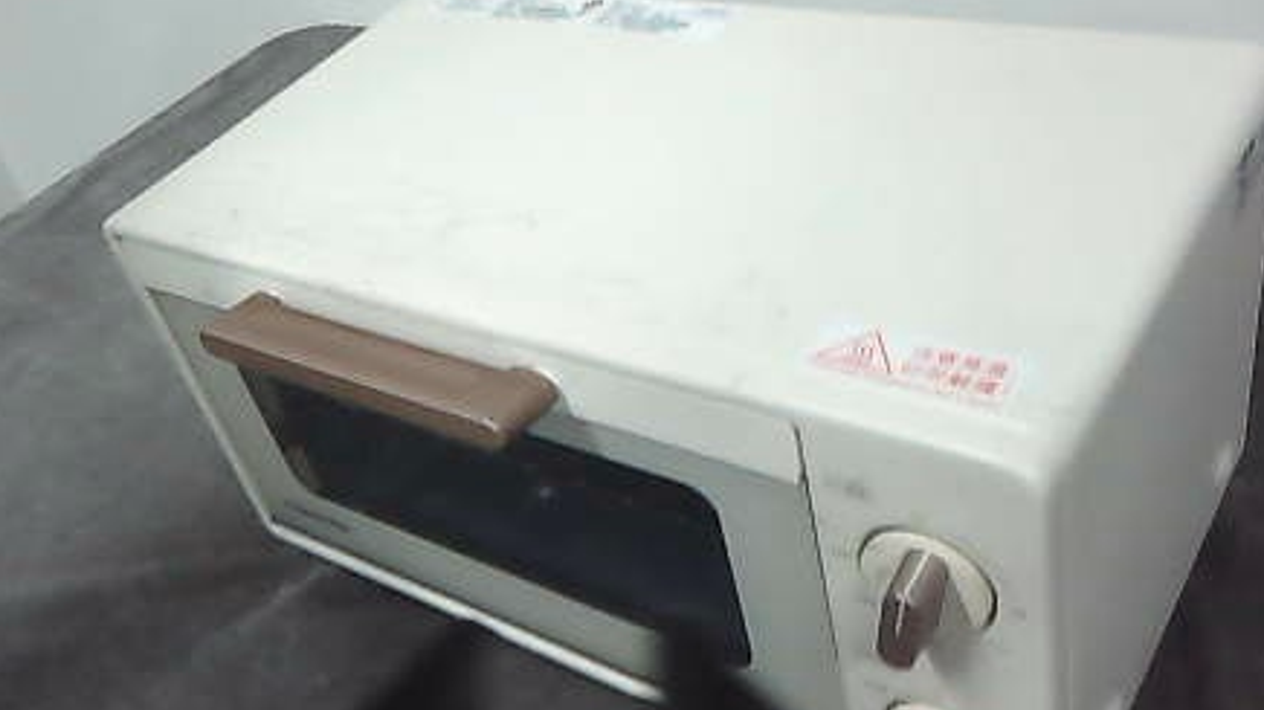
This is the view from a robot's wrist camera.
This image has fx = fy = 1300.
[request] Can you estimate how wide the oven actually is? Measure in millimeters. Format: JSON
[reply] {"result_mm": 271}
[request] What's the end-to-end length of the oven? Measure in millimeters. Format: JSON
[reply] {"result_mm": 393}
